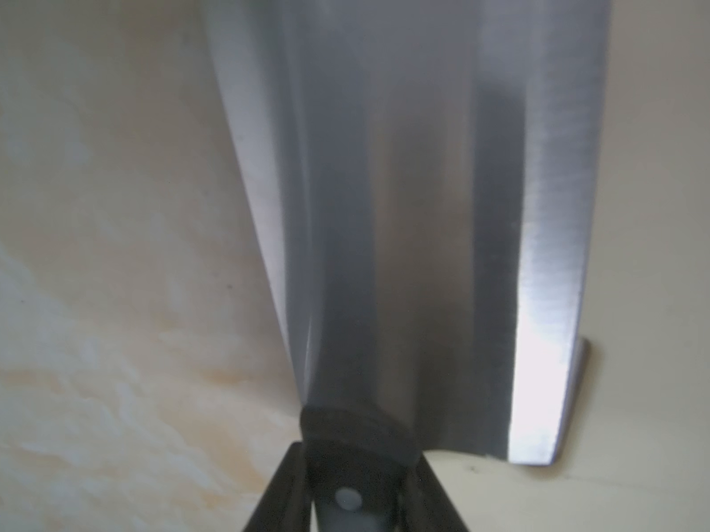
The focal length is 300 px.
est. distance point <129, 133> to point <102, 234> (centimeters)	2.9
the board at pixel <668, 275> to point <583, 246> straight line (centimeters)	1.8
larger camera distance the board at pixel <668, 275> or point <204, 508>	point <204, 508>
